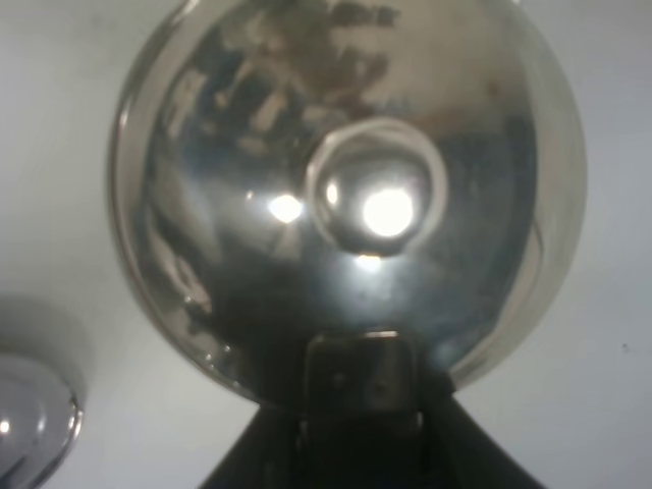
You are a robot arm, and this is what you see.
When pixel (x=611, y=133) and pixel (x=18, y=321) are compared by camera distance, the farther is pixel (x=611, y=133).
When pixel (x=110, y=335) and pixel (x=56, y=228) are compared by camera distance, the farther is pixel (x=110, y=335).
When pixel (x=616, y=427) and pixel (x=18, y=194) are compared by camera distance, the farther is pixel (x=616, y=427).
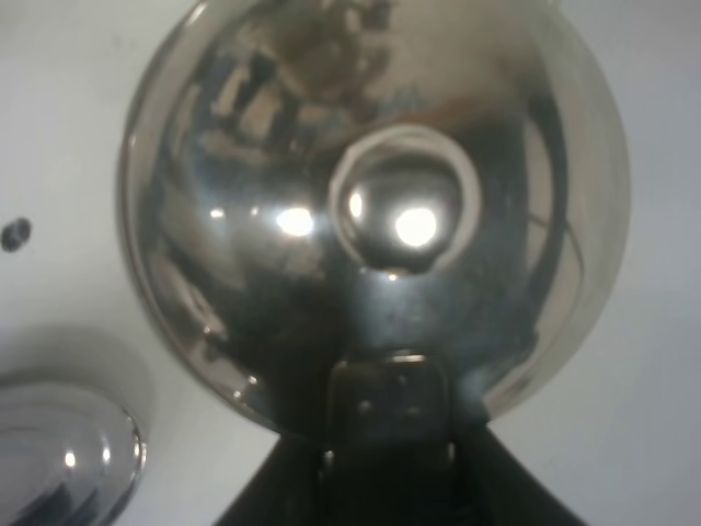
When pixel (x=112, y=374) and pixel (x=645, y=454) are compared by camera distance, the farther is pixel (x=645, y=454).
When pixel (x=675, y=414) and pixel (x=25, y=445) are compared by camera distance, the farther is pixel (x=675, y=414).
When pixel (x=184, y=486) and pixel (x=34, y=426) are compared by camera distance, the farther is pixel (x=184, y=486).
